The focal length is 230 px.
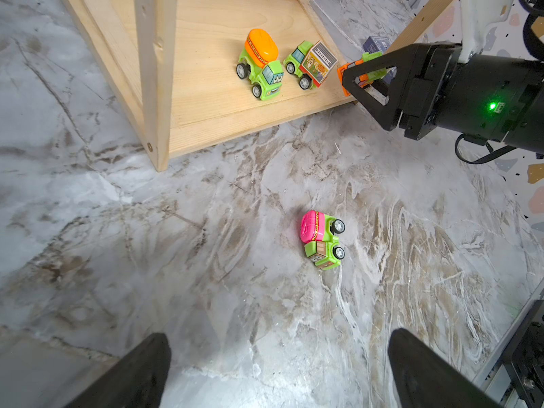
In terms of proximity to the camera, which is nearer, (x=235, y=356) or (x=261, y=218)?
(x=235, y=356)

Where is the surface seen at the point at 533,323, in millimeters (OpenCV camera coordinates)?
(411, 175, 340)

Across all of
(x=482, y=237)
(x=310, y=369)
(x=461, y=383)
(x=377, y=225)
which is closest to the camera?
(x=461, y=383)

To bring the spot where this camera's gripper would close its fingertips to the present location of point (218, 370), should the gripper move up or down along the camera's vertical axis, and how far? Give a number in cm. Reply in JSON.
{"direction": "down", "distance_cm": 5.8}

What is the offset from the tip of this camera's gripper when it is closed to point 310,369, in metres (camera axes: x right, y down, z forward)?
(0.030, 0.077, 0.095)

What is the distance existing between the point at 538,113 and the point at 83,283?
33.0cm

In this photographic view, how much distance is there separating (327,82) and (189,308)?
0.291 metres

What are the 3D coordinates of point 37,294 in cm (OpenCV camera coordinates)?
(-13.9, 5.0, 13.8)

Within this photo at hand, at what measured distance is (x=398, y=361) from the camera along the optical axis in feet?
0.273

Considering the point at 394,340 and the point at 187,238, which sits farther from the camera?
the point at 187,238

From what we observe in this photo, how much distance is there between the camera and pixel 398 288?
10.27 inches

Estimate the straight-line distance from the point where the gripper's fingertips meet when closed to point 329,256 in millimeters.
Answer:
118

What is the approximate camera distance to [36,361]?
128mm

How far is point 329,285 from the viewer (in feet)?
0.734

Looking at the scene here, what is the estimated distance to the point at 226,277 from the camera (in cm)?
18.6

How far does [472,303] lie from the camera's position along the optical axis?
1.023 ft

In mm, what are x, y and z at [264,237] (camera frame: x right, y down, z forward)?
(-7, 30, 212)

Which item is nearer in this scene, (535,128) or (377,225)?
(535,128)

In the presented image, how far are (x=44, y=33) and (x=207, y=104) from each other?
0.437 ft

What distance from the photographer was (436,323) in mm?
269

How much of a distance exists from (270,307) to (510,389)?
0.368 meters

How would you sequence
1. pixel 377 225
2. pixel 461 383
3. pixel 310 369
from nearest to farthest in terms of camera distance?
pixel 461 383, pixel 310 369, pixel 377 225

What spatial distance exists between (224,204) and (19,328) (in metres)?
0.141

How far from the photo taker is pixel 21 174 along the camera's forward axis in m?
0.155

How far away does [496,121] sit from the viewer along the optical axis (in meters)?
0.179

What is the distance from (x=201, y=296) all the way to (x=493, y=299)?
1.425ft

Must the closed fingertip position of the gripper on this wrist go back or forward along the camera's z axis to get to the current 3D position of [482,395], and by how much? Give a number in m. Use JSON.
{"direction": "back", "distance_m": 0.036}
